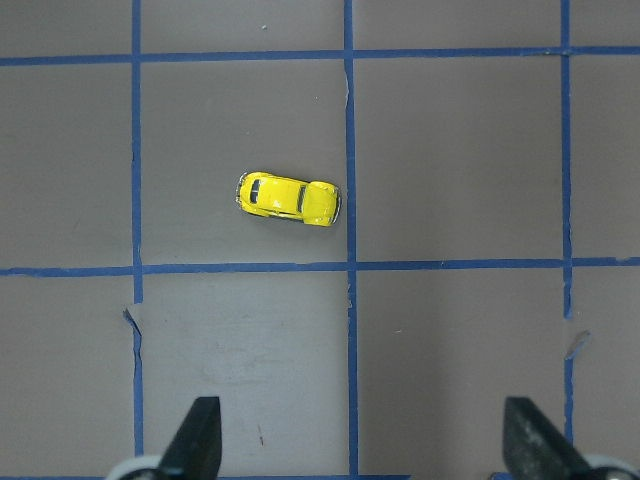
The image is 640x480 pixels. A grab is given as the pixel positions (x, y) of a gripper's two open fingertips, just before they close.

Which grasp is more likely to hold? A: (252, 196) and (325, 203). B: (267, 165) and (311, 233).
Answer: B

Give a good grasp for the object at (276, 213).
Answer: [[283, 228], [293, 171]]

